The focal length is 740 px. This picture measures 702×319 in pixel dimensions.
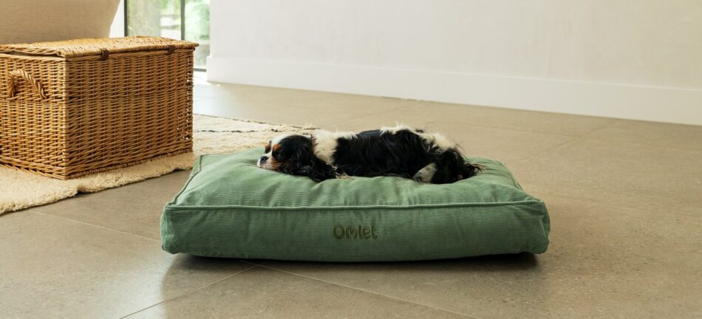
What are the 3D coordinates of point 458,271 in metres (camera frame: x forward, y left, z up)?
(1.92, -0.28, -0.29)

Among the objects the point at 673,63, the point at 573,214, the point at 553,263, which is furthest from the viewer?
the point at 673,63

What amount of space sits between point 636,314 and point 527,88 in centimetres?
335

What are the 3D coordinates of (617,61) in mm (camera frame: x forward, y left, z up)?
(4613, -1670, 614)

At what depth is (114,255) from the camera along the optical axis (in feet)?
6.55

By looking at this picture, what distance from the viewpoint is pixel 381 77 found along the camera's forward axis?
5.40m

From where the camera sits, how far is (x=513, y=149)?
3.55m

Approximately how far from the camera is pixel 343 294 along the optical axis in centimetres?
176

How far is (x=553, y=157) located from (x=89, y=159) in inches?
79.2

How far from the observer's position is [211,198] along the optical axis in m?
1.94

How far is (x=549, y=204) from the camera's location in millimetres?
2602

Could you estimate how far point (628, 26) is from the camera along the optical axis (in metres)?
4.53

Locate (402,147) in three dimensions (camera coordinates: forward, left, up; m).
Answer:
(2.34, -0.16, 0.04)

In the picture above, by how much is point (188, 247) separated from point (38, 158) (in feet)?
3.83

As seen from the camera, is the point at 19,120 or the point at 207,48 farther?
the point at 207,48

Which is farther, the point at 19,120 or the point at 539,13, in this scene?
the point at 539,13

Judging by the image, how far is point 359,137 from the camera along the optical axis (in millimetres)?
2396

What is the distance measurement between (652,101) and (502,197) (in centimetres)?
296

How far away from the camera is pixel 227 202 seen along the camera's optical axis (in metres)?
1.93

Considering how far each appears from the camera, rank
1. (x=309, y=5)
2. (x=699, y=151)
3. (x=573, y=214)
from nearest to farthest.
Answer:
(x=573, y=214)
(x=699, y=151)
(x=309, y=5)

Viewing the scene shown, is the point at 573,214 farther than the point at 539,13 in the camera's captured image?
No

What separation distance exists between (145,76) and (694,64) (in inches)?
127

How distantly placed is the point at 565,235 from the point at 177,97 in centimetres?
176
